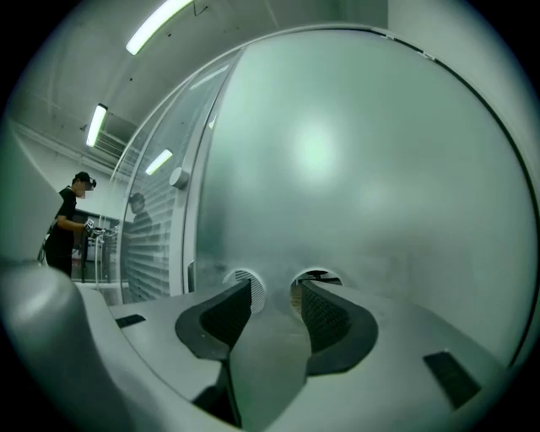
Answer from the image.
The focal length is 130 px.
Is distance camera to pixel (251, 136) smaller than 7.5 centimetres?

no

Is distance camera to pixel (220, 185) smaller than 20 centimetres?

yes

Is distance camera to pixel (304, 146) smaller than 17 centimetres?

yes

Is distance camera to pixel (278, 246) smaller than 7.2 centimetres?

no

